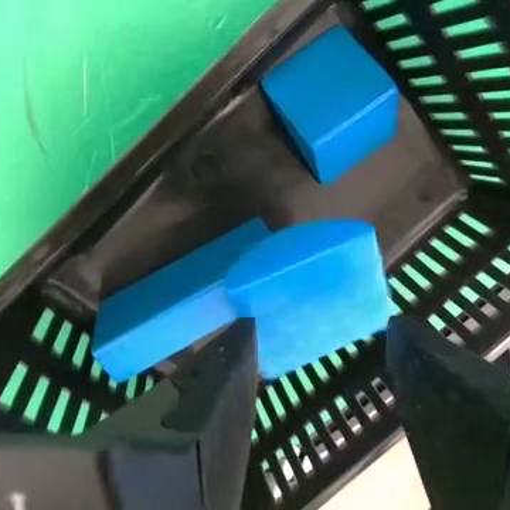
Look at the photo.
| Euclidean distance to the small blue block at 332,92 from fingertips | 0.068 metres |
